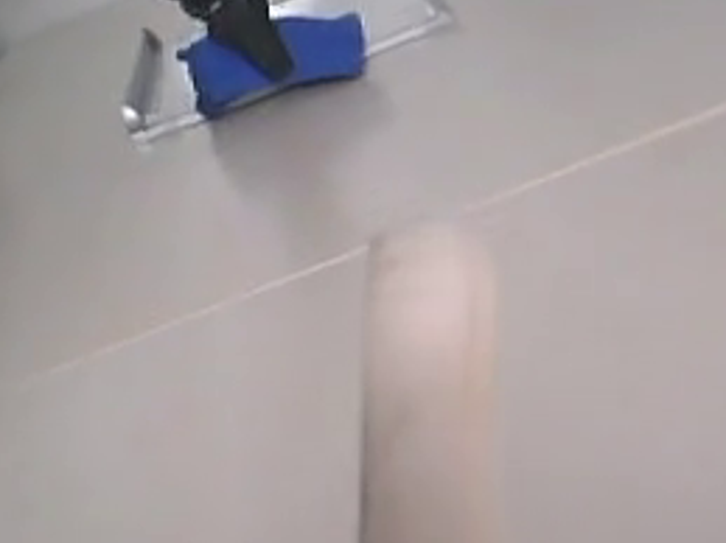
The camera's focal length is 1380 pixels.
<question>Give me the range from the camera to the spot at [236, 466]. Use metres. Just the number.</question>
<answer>0.609</answer>
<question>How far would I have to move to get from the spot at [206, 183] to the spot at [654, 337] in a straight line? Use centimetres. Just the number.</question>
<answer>52.2</answer>
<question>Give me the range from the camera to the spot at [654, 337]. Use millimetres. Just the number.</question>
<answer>578</answer>
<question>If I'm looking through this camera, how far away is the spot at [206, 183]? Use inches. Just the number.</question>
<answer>40.6</answer>
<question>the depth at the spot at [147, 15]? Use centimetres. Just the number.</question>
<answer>182.9</answer>
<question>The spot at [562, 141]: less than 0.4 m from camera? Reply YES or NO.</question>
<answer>NO.</answer>
